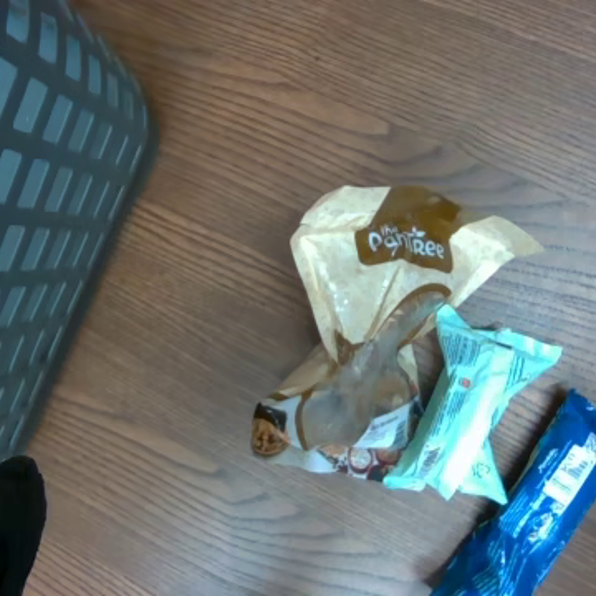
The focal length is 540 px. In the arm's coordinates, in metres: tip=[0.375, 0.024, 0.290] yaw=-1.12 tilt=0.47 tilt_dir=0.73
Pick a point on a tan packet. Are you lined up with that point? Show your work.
Tan packet: at (396, 254)
Going straight down, the gripper lands at: (369, 357)
Error right in the image ≈ 0.015 m
Error up in the image ≈ 0.061 m
Image right, in the arm's axes = (cos(yaw), sin(yaw)) = (cos(-1.12), sin(-1.12)) = (0.436, -0.900)
Image up, in the arm's axes = (-sin(yaw), cos(yaw)) = (0.900, 0.436)
Move = error right × image right + error up × image up = 0.015 × (0.436, -0.900) + 0.061 × (0.900, 0.436) = (0.061, 0.013) m
New position = tip + move = (0.375, 0.024) + (0.061, 0.013) = (0.436, 0.037) m
Length of the move = √(0.061² + 0.013²) = 0.062 m
Lined up (within 0.02 m)? 0.062 ≥ 0.02, so no
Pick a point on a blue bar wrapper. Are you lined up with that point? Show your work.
Blue bar wrapper: at (504, 562)
Going straight down, the gripper lands at: (369, 357)
Error right in the image ≈ 0.084 m
Error up in the image ≈ -0.132 m
Image right, in the arm's axes = (cos(yaw), sin(yaw)) = (cos(-1.12), sin(-1.12)) = (0.436, -0.900)
Image up, in the arm's axes = (-sin(yaw), cos(yaw)) = (0.900, 0.436)
Move = error right × image right + error up × image up = 0.084 × (0.436, -0.900) + (-0.132) × (0.900, 0.436) = (-0.082, -0.133) m
New position = tip + move = (0.375, 0.024) + (-0.082, -0.133) = (0.293, -0.109) m
Length of the move = √((-0.082)² + (-0.133)²) = 0.156 m
Lined up (within 0.02 m)? 0.156 ≥ 0.02, so no
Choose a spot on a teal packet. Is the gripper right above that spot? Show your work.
Teal packet: at (495, 358)
Going straight down, the gripper lands at: (369, 357)
Error right in the image ≈ 0.077 m
Error up in the image ≈ -0.003 m
Image right, in the arm's axes = (cos(yaw), sin(yaw)) = (cos(-1.12), sin(-1.12)) = (0.436, -0.900)
Image up, in the arm's axes = (-sin(yaw), cos(yaw)) = (0.900, 0.436)
Move = error right × image right + error up × image up = 0.077 × (0.436, -0.900) + (-0.003) × (0.900, 0.436) = (0.031, -0.071) m
New position = tip + move = (0.375, 0.024) + (0.031, -0.071) = (0.406, -0.047) m
Length of the move = √(0.031² + (-0.071)²) = 0.077 m
Lined up (within 0.02 m)? 0.077 ≥ 0.02, so no
